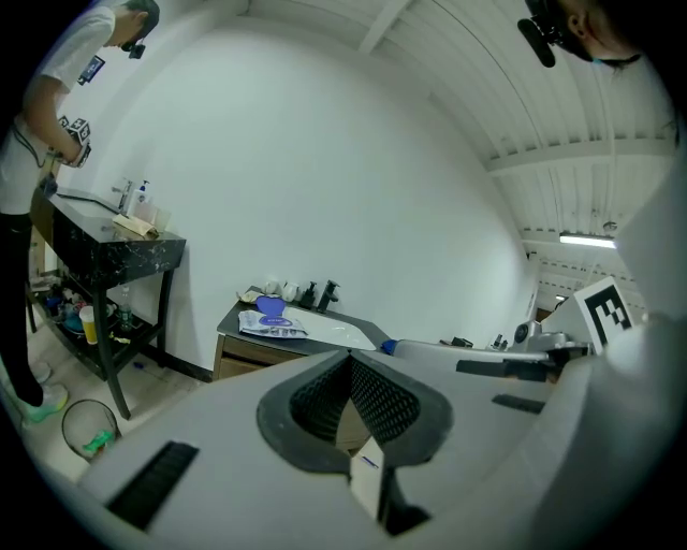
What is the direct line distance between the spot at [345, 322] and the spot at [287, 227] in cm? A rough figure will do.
61
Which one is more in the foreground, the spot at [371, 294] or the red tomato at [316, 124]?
Not visible.
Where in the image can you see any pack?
[275, 322]
